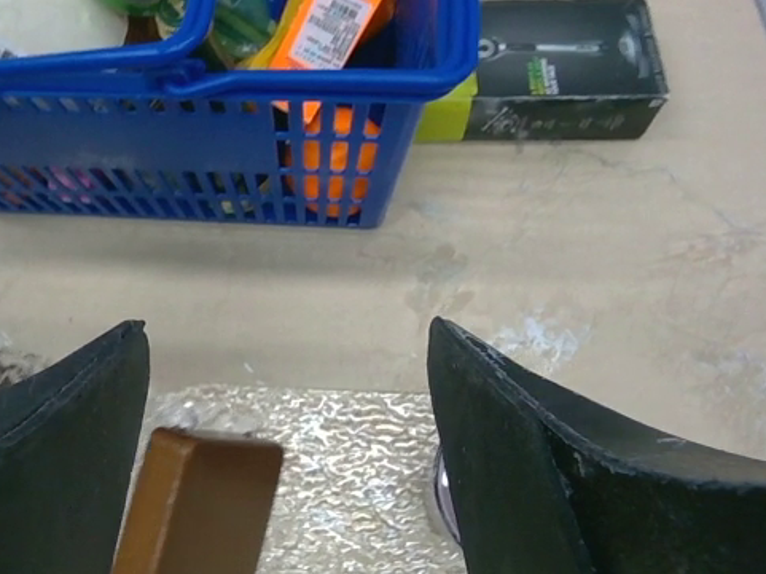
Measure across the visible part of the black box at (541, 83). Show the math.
Real size ≈ 10.7 cm
Endpoints: (541, 1), (542, 140)
Size in pixels = √((542 − 541)² + (140 − 1)²) = 139 px
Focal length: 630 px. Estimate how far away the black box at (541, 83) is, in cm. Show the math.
Depth = focal length × real size / size in pixels = 630 × 10.7 / 139 = 48.5 cm
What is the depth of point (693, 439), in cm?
39.5
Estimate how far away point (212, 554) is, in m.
0.234
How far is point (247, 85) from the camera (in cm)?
28.2
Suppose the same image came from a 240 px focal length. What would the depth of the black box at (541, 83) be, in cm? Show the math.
Depth = focal length × real size / size in pixels = 240 × 10.7 / 139 = 18.5 cm
